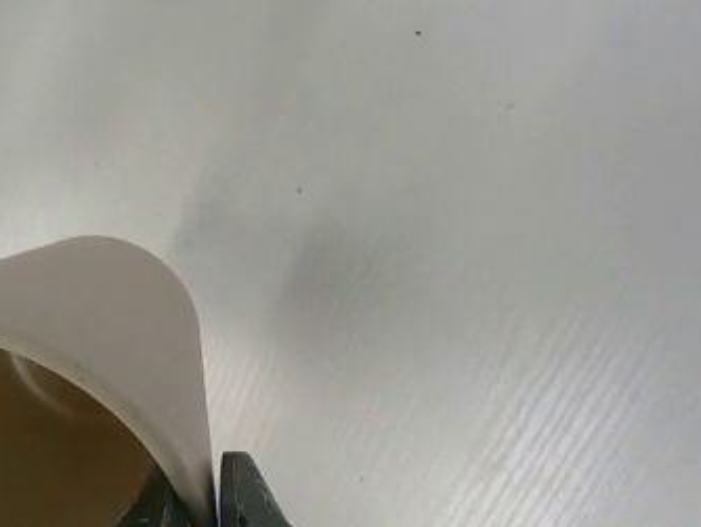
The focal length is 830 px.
> Is the spot at (695,106) in excess of 10 centimetres from the lens?
(a) No
(b) Yes
b
> I'm wondering how far the spot at (511,429) is from the spot at (11,248).
(a) 21.5 centimetres
(b) 11.5 centimetres
a
> Give the depth of the spot at (11,248) relative to the camera.
(a) 33.4 centimetres
(b) 57.6 centimetres
a
> Please estimate how far the spot at (695,106) lies from the spot at (85,160).
(a) 8.1 centimetres
(b) 37.8 centimetres
(c) 22.6 centimetres
(d) 13.5 centimetres
c
